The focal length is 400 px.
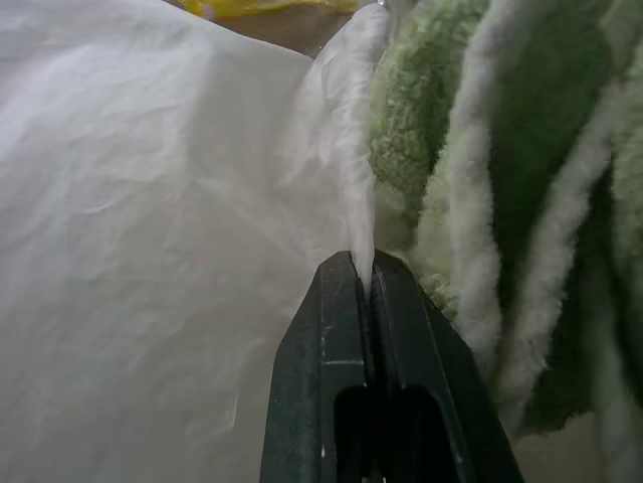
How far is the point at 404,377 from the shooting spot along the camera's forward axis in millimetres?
59

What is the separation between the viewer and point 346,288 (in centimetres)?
7.4

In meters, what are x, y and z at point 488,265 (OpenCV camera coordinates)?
(0.030, 0.004, 0.072)

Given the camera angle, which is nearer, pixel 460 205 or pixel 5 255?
pixel 460 205

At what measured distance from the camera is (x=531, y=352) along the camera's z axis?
0.071 meters

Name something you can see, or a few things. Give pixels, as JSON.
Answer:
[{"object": "towel", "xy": [503, 201]}]

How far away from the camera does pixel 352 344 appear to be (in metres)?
0.063

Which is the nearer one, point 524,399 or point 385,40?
point 524,399

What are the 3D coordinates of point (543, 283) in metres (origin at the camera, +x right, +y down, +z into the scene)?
(0.040, 0.007, 0.072)

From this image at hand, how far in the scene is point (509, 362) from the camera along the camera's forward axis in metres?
0.073

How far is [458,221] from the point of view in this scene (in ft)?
0.241

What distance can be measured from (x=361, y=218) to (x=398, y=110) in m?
0.026

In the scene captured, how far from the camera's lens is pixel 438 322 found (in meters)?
0.067

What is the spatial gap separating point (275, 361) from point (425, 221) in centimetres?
4.5

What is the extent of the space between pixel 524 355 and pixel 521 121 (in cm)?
4.4

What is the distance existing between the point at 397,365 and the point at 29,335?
0.092m

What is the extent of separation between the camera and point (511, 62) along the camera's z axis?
72 millimetres
